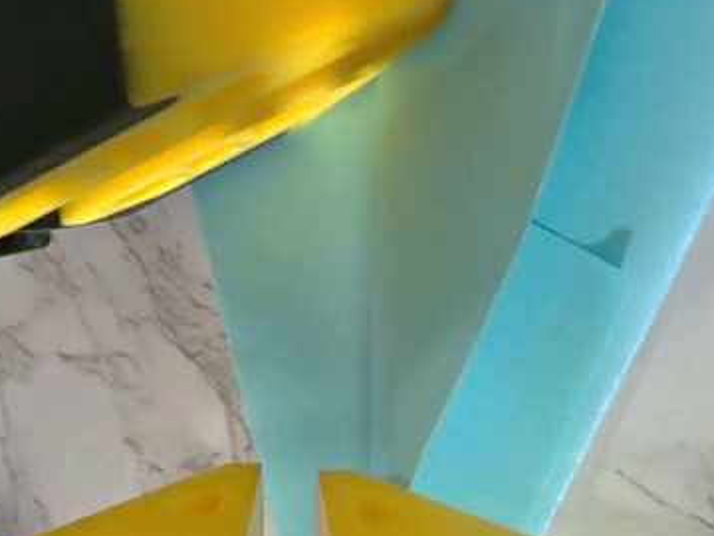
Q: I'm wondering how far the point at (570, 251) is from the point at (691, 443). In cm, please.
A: 2.5 centimeters
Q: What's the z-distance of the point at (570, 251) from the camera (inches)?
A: 3.7 inches
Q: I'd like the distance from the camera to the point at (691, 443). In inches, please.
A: 3.7 inches
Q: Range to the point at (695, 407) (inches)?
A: 3.6 inches
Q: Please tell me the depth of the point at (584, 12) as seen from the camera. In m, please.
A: 0.087 meters
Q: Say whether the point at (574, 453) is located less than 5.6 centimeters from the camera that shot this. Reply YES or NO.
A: NO
